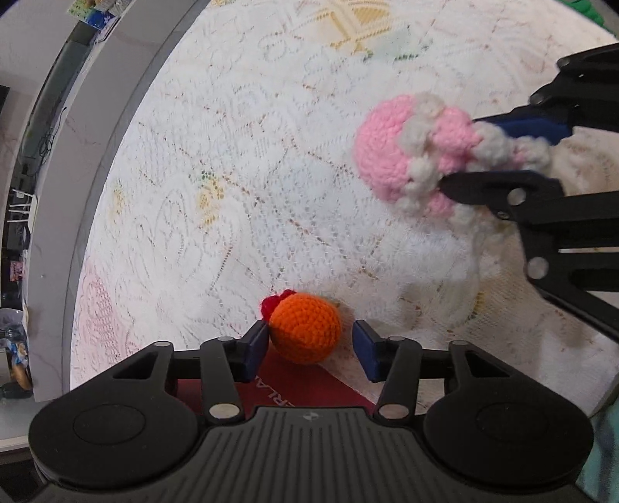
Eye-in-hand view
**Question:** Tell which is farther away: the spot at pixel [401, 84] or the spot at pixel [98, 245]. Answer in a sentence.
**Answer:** The spot at pixel [98, 245] lies farther out.

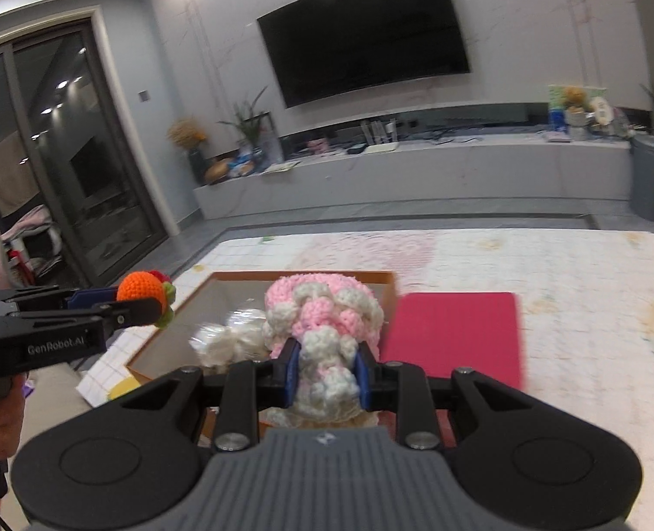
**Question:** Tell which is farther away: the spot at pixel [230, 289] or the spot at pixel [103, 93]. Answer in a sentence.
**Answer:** The spot at pixel [103, 93] lies farther out.

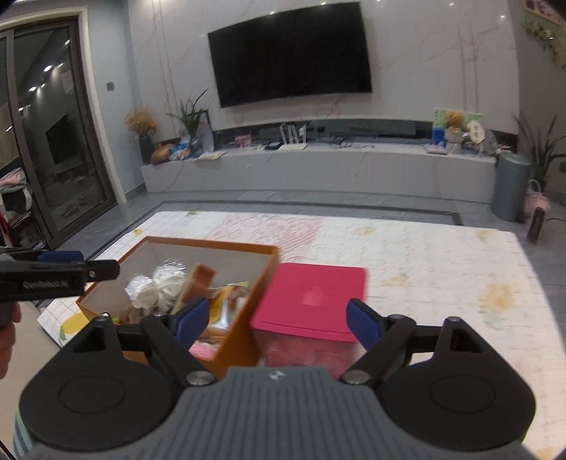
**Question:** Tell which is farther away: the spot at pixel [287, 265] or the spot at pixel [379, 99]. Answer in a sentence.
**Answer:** The spot at pixel [379, 99] lies farther out.

